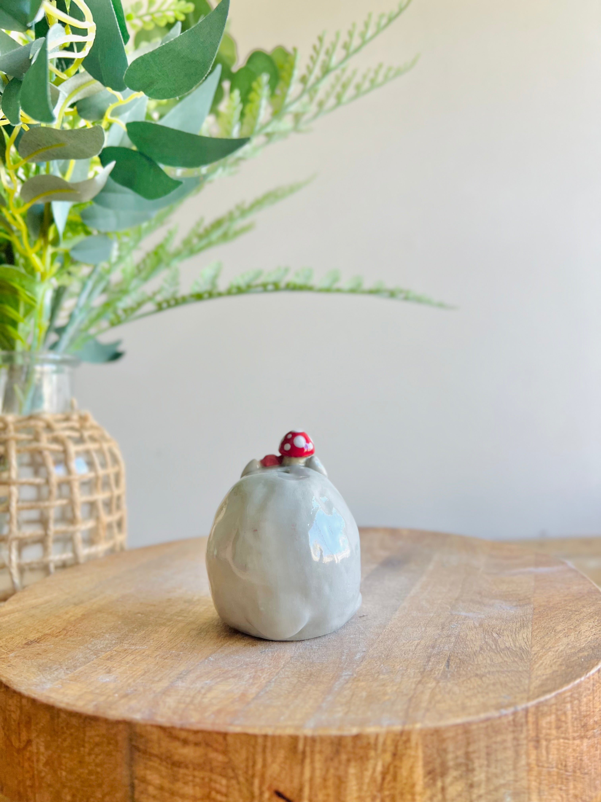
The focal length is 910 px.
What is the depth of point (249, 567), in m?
0.343
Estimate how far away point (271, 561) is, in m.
0.342
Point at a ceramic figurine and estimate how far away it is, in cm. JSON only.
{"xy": [285, 548], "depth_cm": 34.3}
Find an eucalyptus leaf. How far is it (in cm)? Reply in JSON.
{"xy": [180, 144], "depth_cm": 36.2}
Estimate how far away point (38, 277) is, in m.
0.444
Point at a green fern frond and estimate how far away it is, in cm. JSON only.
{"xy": [276, 285], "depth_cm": 46.8}
